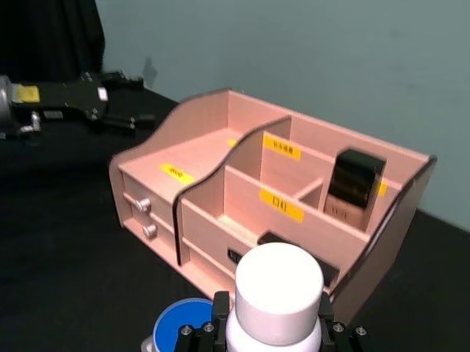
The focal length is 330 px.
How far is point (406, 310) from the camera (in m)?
0.325
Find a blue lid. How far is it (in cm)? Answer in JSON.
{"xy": [193, 311], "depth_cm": 24.6}
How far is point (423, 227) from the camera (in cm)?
44.2
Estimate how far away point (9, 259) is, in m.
0.347
